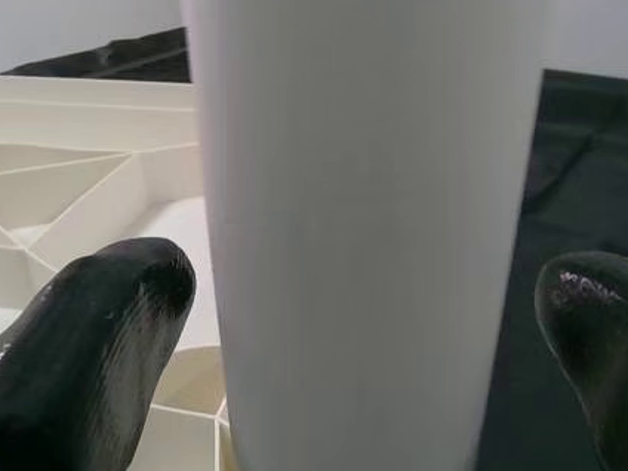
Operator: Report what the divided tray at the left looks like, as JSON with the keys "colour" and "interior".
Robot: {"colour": "cream white", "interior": "split into compartments by thin walls"}
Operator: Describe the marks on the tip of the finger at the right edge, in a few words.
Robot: Small pale scuffs
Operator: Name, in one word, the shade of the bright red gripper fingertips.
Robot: Black
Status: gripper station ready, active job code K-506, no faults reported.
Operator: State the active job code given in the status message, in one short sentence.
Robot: The active job code is K-506.
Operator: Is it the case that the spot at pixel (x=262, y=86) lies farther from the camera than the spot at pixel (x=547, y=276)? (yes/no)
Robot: no
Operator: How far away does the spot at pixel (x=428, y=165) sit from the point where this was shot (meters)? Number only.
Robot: 0.062
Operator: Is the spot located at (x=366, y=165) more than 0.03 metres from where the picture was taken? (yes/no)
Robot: yes
